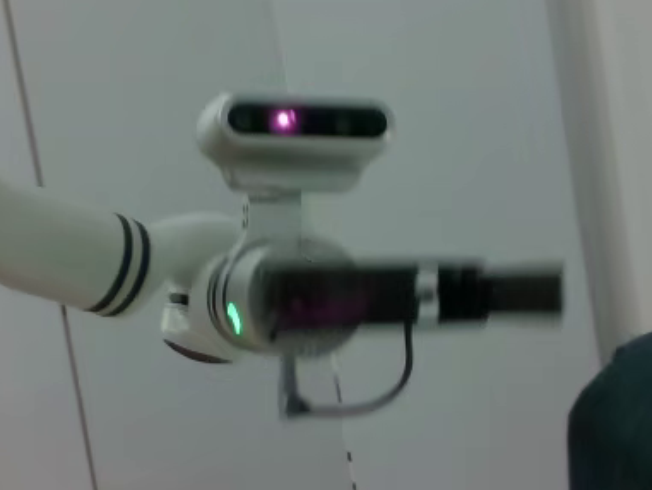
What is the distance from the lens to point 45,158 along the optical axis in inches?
60.61

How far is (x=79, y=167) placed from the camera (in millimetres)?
1542

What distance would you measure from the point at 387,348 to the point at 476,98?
1.262 feet

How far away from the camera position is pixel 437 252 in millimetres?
1486

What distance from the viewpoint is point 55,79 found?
60.57 inches

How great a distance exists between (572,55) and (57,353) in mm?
853

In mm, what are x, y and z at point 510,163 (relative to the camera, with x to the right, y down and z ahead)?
(257, -113, 1452)

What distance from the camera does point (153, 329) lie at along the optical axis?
153.8cm

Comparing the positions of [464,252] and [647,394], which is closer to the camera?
[647,394]

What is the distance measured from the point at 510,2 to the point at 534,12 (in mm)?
35

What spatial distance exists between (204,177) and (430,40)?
0.385 m

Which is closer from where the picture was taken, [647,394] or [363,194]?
[647,394]

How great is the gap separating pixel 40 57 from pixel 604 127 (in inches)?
32.14

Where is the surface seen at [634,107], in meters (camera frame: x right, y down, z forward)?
(0.376, -0.168, 1.283)

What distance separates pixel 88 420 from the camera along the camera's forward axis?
60.70 inches

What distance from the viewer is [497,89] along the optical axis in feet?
4.747

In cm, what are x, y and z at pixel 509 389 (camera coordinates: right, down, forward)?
(26.1, 20.6, 148.5)

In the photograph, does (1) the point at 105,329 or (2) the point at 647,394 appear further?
(1) the point at 105,329

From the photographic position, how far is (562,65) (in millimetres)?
1439

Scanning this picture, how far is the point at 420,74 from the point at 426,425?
50.7 centimetres

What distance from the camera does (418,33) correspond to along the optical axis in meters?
1.460
